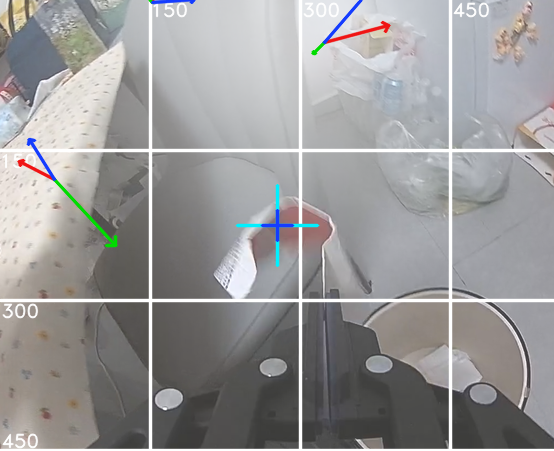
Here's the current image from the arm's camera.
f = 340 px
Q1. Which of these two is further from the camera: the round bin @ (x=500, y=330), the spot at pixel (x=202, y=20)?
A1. The spot at pixel (x=202, y=20)

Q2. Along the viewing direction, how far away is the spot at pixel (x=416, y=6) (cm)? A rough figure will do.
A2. 76 cm

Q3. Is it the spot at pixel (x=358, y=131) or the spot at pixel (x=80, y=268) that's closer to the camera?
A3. The spot at pixel (x=80, y=268)

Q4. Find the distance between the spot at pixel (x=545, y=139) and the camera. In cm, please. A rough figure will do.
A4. 75 cm

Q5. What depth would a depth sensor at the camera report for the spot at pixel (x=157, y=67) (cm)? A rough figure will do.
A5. 56 cm

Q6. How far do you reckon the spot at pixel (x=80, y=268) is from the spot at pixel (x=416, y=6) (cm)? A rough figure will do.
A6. 100 cm

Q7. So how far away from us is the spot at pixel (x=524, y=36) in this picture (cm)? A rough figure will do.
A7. 58 cm

